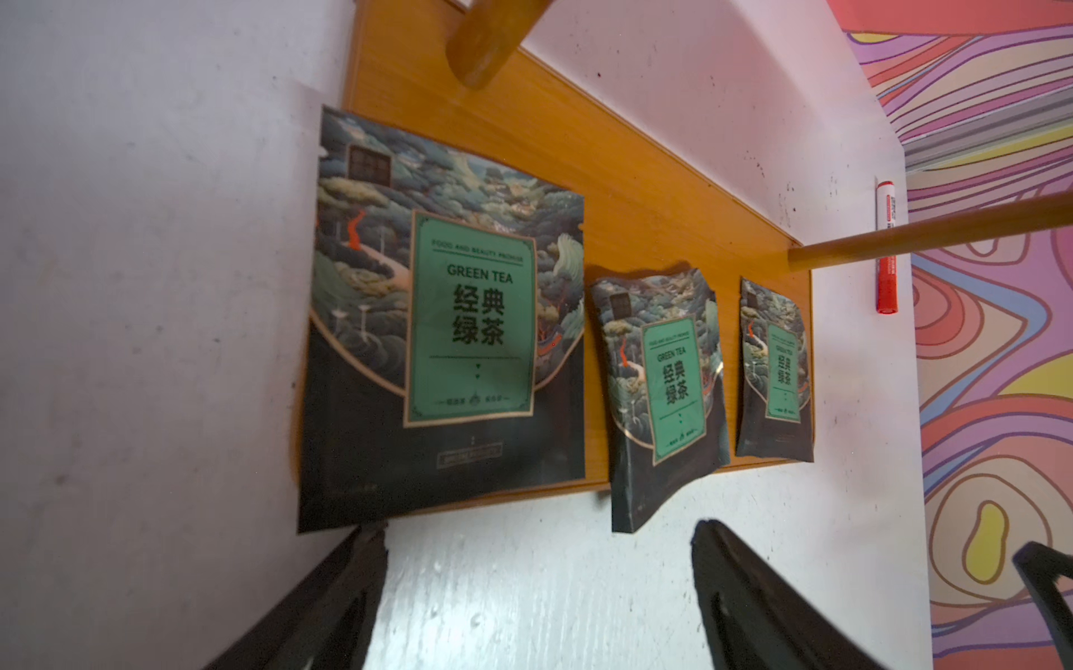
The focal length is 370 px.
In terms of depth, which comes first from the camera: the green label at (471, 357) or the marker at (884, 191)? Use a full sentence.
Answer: For the green label at (471, 357) versus the marker at (884, 191), closer to the camera is the green label.
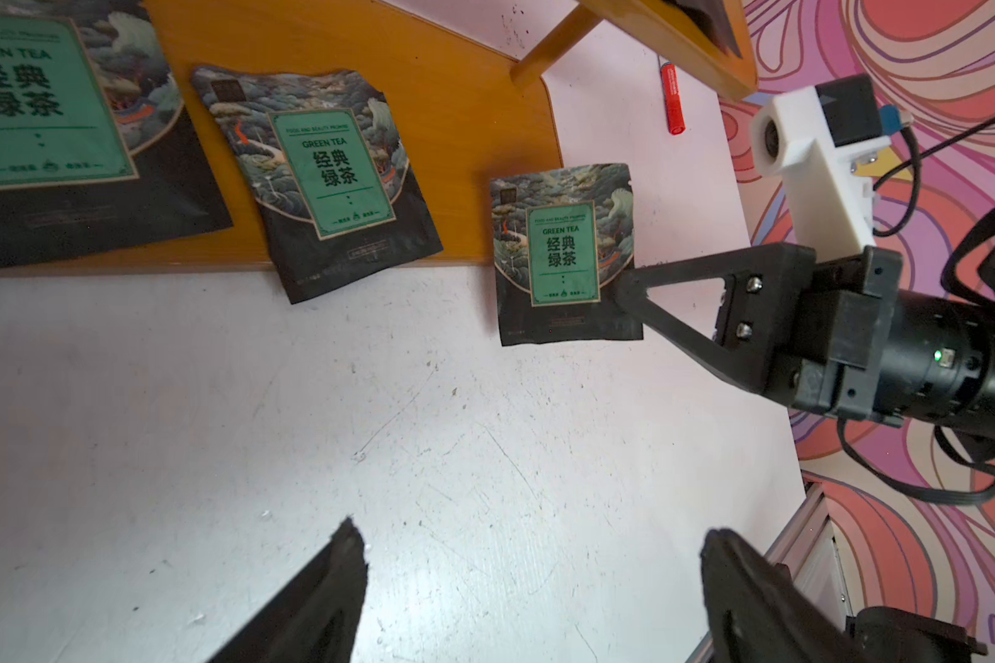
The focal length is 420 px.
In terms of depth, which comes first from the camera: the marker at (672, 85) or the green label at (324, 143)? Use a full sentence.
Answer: For the marker at (672, 85) versus the green label at (324, 143), closer to the camera is the green label.
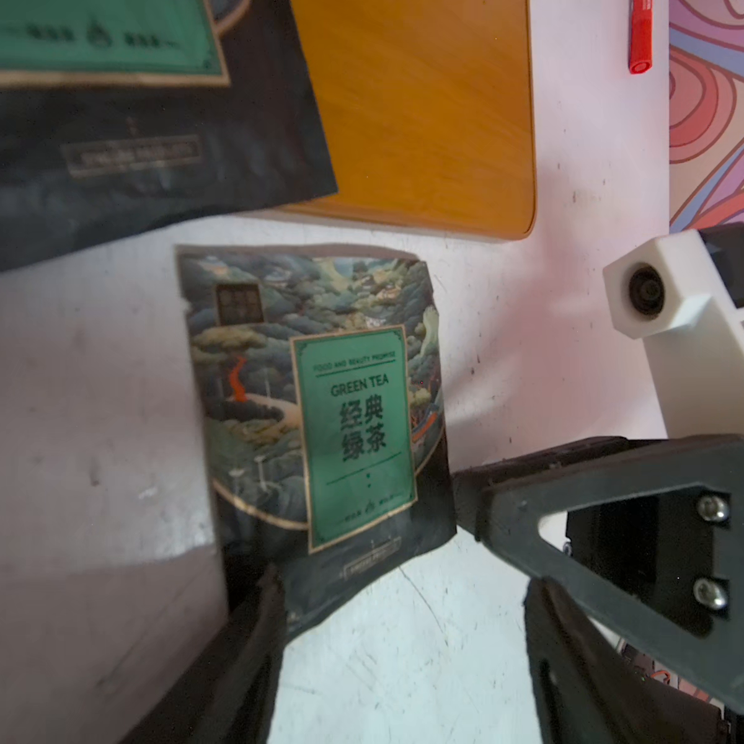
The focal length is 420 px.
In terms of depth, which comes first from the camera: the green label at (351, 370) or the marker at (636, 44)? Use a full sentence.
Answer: For the green label at (351, 370) versus the marker at (636, 44), closer to the camera is the green label.
